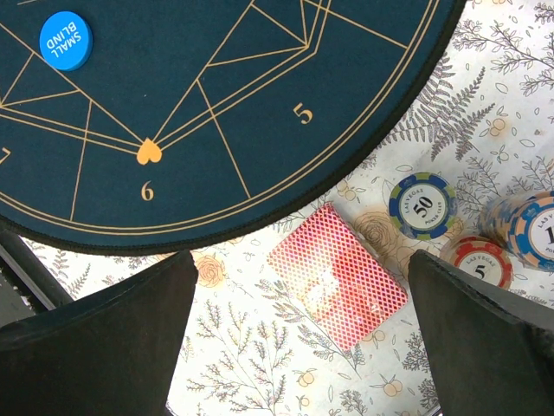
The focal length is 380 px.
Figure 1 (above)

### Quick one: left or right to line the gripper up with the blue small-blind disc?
Left.

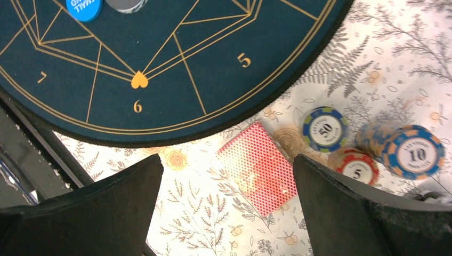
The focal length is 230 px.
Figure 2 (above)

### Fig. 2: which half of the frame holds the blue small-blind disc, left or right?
Left.

